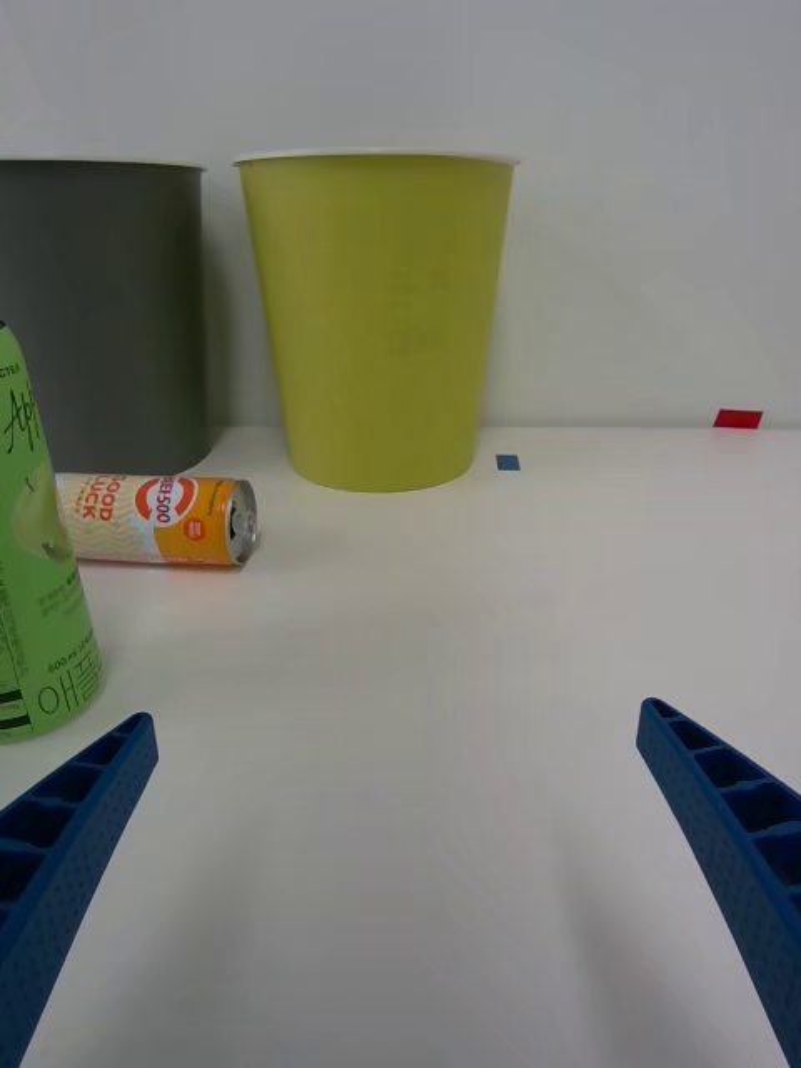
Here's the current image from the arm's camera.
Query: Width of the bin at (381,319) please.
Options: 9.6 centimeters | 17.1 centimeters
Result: 17.1 centimeters
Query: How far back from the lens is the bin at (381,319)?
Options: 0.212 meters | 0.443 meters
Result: 0.443 meters
